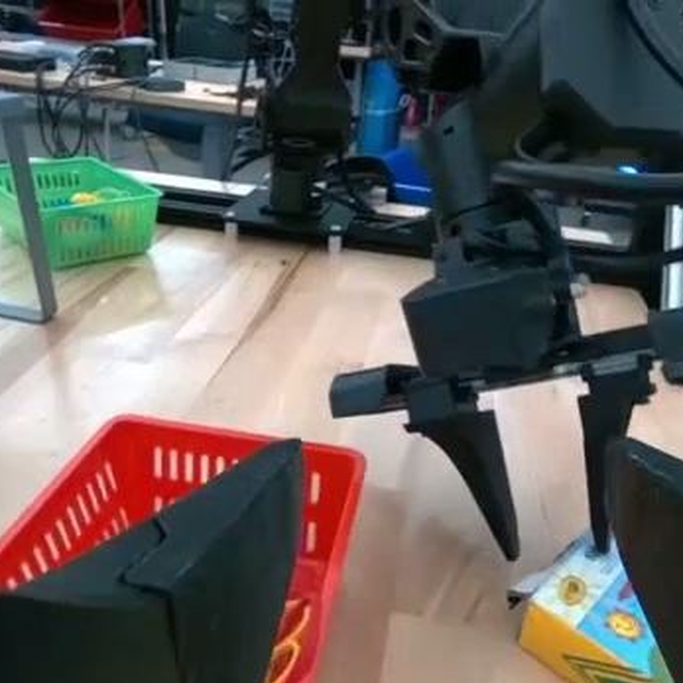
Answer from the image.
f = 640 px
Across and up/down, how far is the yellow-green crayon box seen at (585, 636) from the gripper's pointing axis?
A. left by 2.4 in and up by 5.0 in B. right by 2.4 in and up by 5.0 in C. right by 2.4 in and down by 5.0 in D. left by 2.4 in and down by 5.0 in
C
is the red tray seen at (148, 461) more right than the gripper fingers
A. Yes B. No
B
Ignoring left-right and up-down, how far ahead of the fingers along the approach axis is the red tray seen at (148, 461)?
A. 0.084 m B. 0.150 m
B
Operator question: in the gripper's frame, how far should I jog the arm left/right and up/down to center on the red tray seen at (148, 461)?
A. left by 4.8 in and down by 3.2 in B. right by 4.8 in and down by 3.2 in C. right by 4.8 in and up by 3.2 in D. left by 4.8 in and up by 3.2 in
A
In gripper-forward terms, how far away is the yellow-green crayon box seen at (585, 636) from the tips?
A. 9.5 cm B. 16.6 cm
A
